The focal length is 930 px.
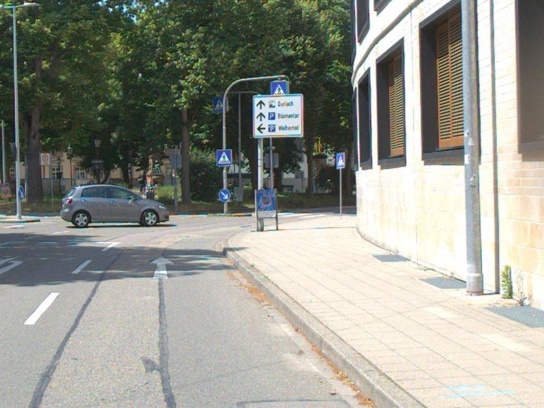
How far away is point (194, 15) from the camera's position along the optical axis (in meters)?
52.8

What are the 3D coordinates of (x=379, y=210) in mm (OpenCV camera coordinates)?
(2254, 128, 19978)

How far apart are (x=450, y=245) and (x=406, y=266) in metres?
1.43

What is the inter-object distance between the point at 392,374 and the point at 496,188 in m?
5.24

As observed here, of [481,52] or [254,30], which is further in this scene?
[254,30]

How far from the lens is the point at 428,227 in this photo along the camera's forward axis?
1499 cm

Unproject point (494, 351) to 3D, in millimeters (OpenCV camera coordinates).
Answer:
(1760, 1116, 7632)

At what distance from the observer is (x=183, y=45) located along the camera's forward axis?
49.9 m

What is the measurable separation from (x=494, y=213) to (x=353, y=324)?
130 inches

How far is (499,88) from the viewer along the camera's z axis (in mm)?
11352

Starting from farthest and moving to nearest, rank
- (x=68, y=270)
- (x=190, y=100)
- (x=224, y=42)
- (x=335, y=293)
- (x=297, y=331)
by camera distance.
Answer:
(x=224, y=42) → (x=190, y=100) → (x=68, y=270) → (x=335, y=293) → (x=297, y=331)

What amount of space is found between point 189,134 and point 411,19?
126 ft

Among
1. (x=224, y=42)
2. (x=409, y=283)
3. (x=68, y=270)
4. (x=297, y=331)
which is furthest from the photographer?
(x=224, y=42)

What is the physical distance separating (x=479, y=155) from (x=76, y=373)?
672 cm

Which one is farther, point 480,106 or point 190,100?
point 190,100

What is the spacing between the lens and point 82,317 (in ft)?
34.2

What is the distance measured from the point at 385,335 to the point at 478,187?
335 cm

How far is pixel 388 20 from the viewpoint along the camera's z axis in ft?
58.9

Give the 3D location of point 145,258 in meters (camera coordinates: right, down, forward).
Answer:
(-2.62, 1.07, 19.19)

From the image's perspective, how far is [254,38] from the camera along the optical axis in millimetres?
55249

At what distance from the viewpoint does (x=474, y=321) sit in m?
9.25

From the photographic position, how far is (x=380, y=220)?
20.0m

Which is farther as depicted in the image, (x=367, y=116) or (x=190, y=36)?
(x=190, y=36)
